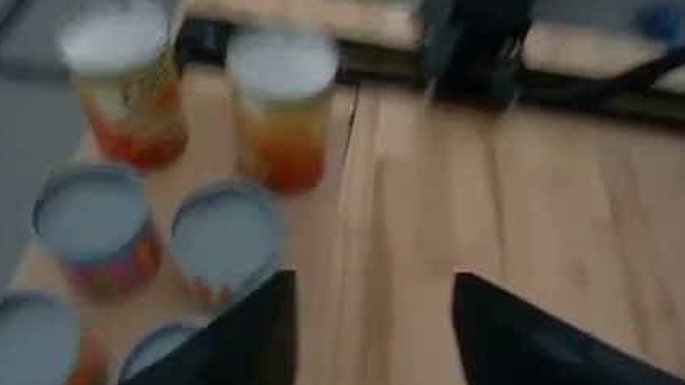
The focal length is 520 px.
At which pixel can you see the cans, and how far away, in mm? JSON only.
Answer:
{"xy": [98, 230], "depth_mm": 281}

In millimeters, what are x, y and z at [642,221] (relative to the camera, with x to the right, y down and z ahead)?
(348, 34, 597)

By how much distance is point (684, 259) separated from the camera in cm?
57.0

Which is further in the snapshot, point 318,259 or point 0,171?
point 0,171

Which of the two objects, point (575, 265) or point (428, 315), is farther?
point (575, 265)

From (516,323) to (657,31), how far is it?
2815 mm

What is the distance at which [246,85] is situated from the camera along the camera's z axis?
0.990 ft

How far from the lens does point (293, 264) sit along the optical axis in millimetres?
340

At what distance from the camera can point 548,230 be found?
572 mm

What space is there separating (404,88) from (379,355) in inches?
14.17

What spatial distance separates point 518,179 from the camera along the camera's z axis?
0.61 m

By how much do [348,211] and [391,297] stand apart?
10.6 cm

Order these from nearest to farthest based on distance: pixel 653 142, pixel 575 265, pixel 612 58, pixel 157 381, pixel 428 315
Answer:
pixel 157 381, pixel 428 315, pixel 575 265, pixel 653 142, pixel 612 58

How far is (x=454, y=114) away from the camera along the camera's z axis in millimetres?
664

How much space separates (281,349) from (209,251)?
0.21 m

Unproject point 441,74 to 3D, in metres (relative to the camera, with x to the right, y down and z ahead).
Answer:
(0.125, -0.149, 0.660)

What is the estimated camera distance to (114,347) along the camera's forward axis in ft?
0.97

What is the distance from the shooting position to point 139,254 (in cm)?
29.2
